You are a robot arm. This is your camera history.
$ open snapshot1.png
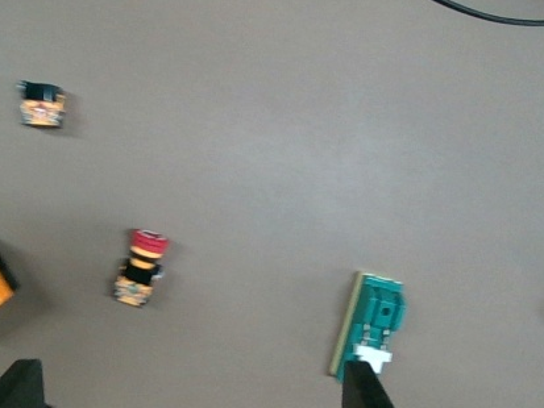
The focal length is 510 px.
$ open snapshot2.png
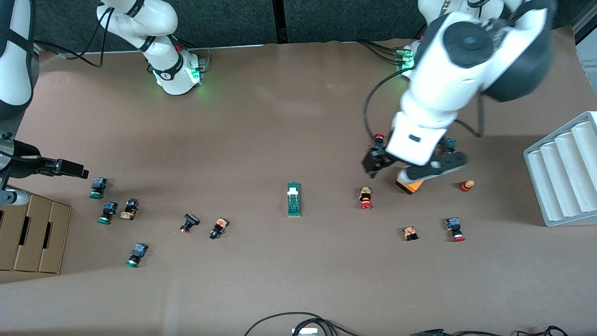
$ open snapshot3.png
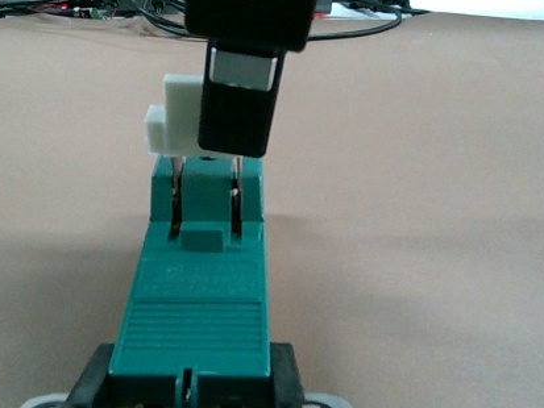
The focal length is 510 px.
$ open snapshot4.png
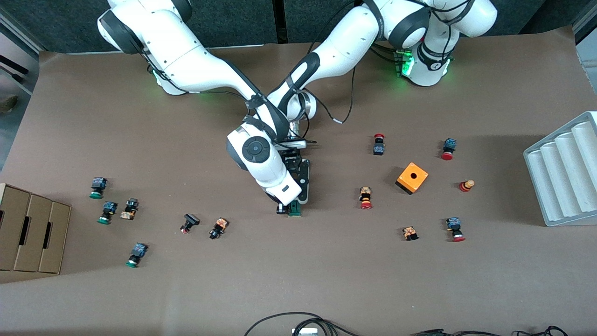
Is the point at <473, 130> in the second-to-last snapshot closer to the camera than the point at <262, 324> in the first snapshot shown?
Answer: yes
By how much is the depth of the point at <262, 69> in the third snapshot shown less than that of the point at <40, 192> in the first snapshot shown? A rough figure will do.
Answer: 365 millimeters
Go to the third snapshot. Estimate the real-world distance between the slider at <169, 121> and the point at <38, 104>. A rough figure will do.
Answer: about 250 millimeters
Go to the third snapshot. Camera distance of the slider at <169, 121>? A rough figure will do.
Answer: about 165 millimeters
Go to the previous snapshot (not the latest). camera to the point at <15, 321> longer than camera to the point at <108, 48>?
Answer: no
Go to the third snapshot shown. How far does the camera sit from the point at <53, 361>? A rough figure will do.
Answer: about 170 millimeters
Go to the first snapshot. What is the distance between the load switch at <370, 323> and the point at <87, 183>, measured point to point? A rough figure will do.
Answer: about 328 millimeters
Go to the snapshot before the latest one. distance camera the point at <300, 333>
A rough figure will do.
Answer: about 185 millimeters
